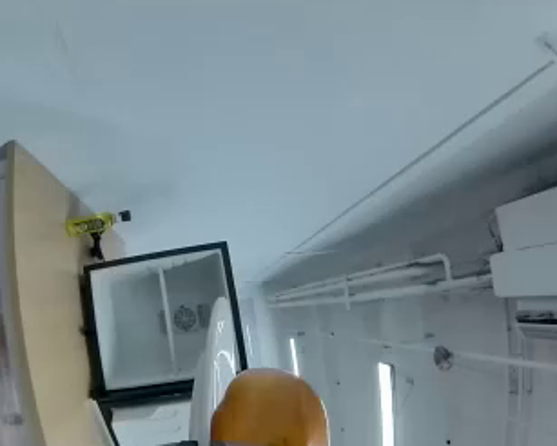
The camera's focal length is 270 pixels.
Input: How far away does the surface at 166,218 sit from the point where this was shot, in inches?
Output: 48.5
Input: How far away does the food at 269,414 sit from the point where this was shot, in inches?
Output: 4.3
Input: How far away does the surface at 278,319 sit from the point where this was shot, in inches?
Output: 198.1
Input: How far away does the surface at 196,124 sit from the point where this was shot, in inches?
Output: 27.7
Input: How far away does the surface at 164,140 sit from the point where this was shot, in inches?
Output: 28.2
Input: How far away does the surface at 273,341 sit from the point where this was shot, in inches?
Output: 192.3
